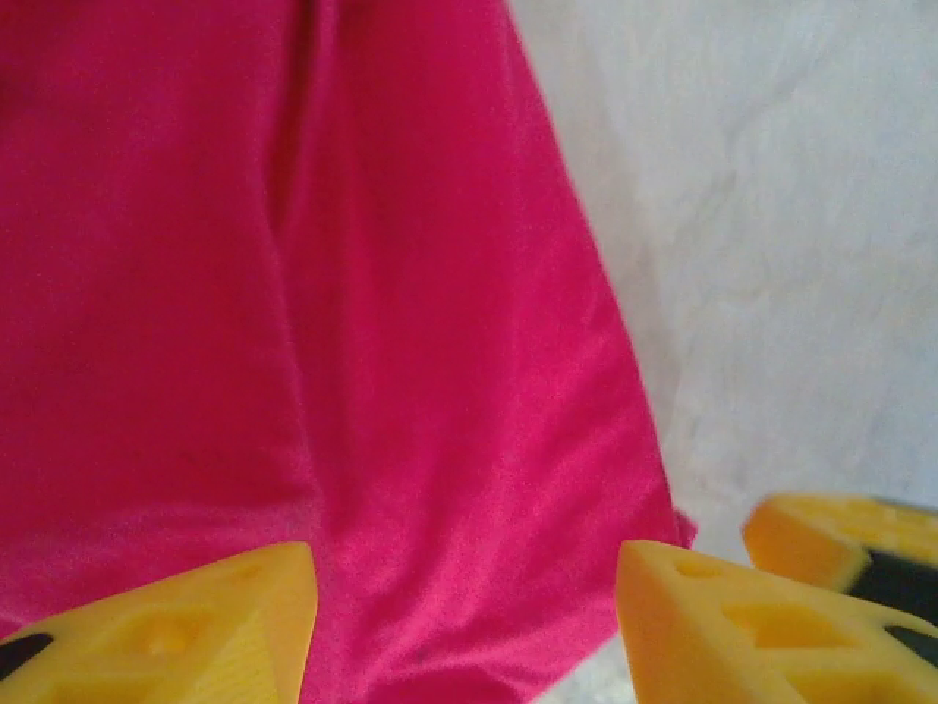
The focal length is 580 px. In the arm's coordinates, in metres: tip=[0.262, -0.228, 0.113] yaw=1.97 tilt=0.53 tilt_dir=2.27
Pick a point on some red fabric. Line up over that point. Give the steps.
Red fabric: pixel (308, 308)
Spot straight below the gripper: (326, 411)
Gap right in the image ≈ -0.002 m
Gap up in the image ≈ 0.029 m
Image right, in the arm's axes = (cos(yaw), sin(yaw)) = (cos(1.97), sin(1.97)) = (-0.389, 0.921)
Image up, in the arm's axes = (-sin(yaw), cos(yaw)) = (-0.921, -0.389)
Move = gap right × image right + gap up × image up = -0.002 × (-0.389, 0.921) + 0.029 × (-0.921, -0.389) = (-0.026, -0.013) m
New position = tip + move = (0.262, -0.228) + (-0.026, -0.013) = (0.236, -0.241) m
Distance to move = √((-0.026)² + (-0.013)²) = 0.029 m
Lined up already (within 0.02 m)? 0.029 ≥ 0.02, so no
